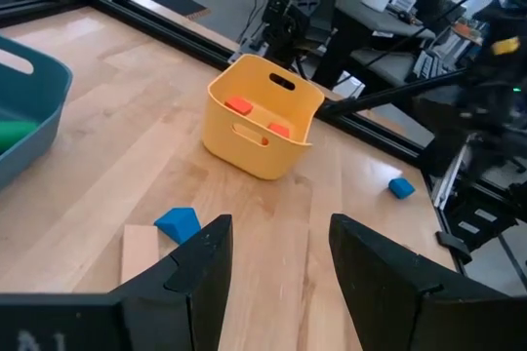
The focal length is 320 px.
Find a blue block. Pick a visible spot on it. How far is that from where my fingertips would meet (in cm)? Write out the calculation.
Where the fingertips would meet: pixel (279, 233), depth ≈ 11.0 cm
Blue block: pixel (177, 223), depth ≈ 29.1 cm
Ahead = object depth - fingertip depth = 29.1 - 11.0 = 18.1 cm
Right of the fingertips ≈ -7.7 cm
Down from the fingertips ≈ 2.3 cm
Total distance = √(ahead² + right² + down²) = √(18.1² + (-7.7)² + 2.3²) = 19.8 cm
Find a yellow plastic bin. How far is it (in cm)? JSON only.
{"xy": [285, 98], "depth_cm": 52.5}
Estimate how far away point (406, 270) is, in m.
0.07
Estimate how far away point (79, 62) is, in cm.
43.6
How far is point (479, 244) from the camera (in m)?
0.68
